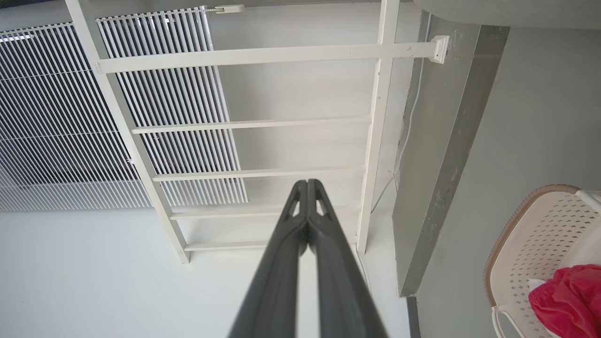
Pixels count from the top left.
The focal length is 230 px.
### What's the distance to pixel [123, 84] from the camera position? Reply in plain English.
Measured from the camera, pixel [123, 84] is 31.3 inches away.

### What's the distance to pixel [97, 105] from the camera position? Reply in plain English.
Measured from the camera, pixel [97, 105] is 37.1 inches away.

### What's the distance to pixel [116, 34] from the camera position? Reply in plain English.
Measured from the camera, pixel [116, 34] is 30.3 inches away.

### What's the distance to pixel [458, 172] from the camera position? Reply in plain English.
Measured from the camera, pixel [458, 172] is 27.9 inches away.

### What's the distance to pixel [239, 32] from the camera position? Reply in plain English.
Measured from the camera, pixel [239, 32] is 34.2 inches away.

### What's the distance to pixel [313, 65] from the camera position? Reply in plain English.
Measured from the camera, pixel [313, 65] is 36.4 inches away.

